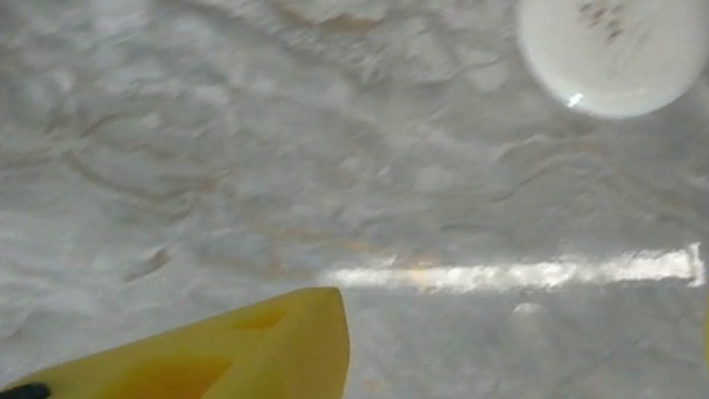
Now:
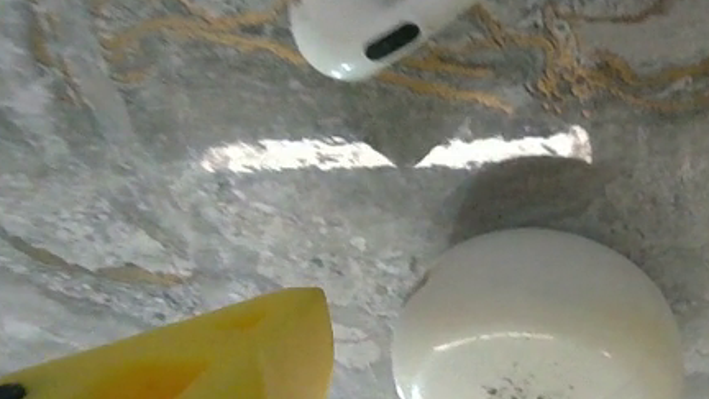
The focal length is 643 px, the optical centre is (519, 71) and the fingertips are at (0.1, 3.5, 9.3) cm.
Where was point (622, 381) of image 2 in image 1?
out of view
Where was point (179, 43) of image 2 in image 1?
out of view
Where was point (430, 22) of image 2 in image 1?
out of view
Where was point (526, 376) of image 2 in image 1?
out of view
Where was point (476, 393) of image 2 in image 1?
[571, 14]
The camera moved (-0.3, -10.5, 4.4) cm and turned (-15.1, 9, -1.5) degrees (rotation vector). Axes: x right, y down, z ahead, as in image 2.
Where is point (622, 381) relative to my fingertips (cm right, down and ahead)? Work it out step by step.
Same point in image 1: out of view, so can't triangulate
Depth ≈ 9.9 cm
Right of the camera = (x − centre x) × depth / focal length = (622 − 519) × 9.9 / 643 = 1.6 cm
Down from the camera = (y − centre y) × depth / focal length = (381 − 71) × 9.9 / 643 = 4.8 cm
Offset = (right, down, depth) − fingertips = (1.6, 4.8, 9.9) − (0.1, 3.5, 9.3) = (1.5, 1.3, 0.6) cm
If I closed now, would that point be between the fingertips? maybe
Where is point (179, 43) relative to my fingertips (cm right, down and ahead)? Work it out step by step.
Same point in image 1: out of view, so can't triangulate
Depth ≈ 10.2 cm
Right of the camera = (x − centre x) × depth / focal length = (179 − 519) × 10.2 / 643 = -5.4 cm
Down from the camera = (y − centre y) × depth / focal length = (43 − 71) × 10.2 / 643 = -0.4 cm
Offset = (right, down, depth) − fingertips = (-5.4, -0.4, 10.2) − (0.1, 3.5, 9.3) = (-5.5, -3.9, 0.9) cm
If I closed now, would that point be between the fingertips? no
